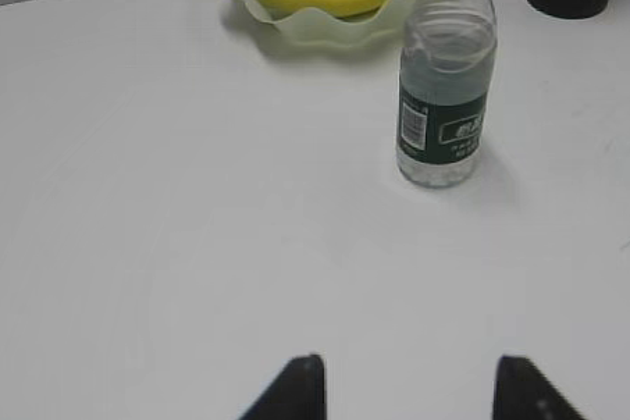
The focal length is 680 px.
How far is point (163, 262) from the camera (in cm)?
43.3
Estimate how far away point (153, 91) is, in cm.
54.2
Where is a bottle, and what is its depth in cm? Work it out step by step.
Pixel: (449, 49)
Edge pixels: (403, 49), (493, 60)
Size in pixels = sqrt((493 - 403)^2 + (60 - 49)^2) = 91 px
Real size ≈ 5.5 cm
Distance from the camera = focal length * real size / size in pixels = 680 * 5.5 / 91 = 41.1 cm
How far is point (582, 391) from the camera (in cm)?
38.0
